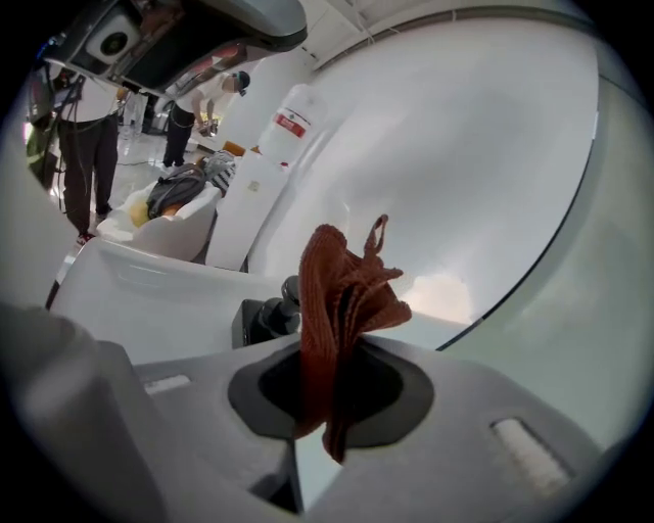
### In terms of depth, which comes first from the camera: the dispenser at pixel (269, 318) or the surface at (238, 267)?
dispenser at pixel (269, 318)

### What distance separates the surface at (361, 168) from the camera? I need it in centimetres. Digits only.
49.8

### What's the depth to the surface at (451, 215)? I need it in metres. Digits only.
0.269

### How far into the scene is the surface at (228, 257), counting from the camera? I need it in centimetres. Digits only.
103.9

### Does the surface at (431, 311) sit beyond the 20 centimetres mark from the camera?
Yes

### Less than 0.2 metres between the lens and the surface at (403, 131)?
No

